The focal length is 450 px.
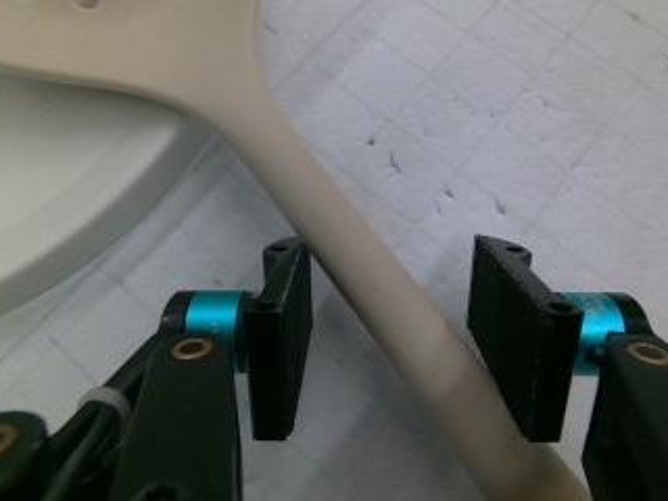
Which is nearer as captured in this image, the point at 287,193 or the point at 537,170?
the point at 287,193

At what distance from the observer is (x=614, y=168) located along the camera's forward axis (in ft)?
0.400

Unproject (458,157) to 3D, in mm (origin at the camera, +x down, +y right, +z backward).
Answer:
(-26, 34, -123)

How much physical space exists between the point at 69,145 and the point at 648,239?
0.149 meters

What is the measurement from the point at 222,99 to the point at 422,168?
5.4cm

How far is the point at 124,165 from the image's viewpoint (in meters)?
0.110

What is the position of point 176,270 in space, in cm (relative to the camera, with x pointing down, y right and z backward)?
(0.5, -3.9, -11.3)

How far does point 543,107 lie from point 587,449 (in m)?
0.095

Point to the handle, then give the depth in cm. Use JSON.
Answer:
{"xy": [366, 303], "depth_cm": 9.1}

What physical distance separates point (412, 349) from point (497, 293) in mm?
19

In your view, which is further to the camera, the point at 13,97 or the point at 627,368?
the point at 13,97

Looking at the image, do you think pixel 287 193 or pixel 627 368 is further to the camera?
pixel 287 193

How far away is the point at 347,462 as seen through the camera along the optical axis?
0.100 metres

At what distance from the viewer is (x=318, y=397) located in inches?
4.10

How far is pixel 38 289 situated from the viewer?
110 mm

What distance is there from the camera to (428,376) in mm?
77

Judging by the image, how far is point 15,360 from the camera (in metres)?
0.106

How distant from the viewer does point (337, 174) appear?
12.2 centimetres
